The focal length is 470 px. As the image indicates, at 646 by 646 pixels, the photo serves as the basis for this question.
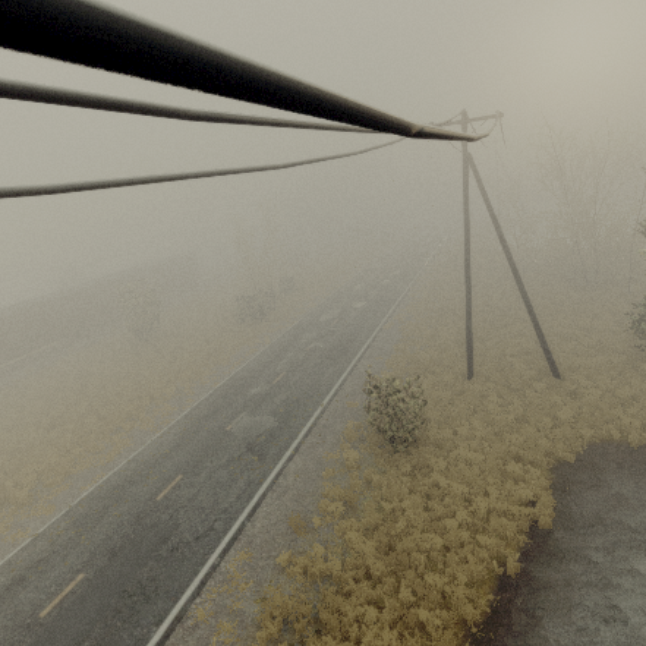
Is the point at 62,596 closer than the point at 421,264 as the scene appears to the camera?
Yes

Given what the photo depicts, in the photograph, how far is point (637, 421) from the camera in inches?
717

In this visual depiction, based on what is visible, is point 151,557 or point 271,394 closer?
point 151,557

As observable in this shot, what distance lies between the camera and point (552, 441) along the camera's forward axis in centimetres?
1856

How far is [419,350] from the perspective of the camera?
28658mm

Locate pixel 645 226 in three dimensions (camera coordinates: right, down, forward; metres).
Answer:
(12.27, -3.81, 19.58)

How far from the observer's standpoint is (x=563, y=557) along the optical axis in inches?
535

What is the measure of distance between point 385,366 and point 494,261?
24.6 m

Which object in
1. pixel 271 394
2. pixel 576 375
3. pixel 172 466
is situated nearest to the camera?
pixel 172 466

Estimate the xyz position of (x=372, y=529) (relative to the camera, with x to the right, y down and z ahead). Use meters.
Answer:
(1.43, 6.33, 15.17)

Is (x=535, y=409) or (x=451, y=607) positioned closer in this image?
(x=451, y=607)

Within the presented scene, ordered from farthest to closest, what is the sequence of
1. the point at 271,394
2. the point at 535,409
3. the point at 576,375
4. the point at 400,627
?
the point at 271,394, the point at 576,375, the point at 535,409, the point at 400,627

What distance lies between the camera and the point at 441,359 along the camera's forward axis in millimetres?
25992

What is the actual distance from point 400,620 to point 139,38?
1378 cm

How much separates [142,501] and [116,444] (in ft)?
20.4

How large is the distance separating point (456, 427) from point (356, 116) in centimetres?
1967

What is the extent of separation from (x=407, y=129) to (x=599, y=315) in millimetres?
31278

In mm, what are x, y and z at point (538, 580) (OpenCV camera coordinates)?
(5287, 6424, 12942)

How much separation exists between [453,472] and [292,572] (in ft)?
21.5

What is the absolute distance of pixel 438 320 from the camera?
3358cm

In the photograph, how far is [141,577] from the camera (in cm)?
1364
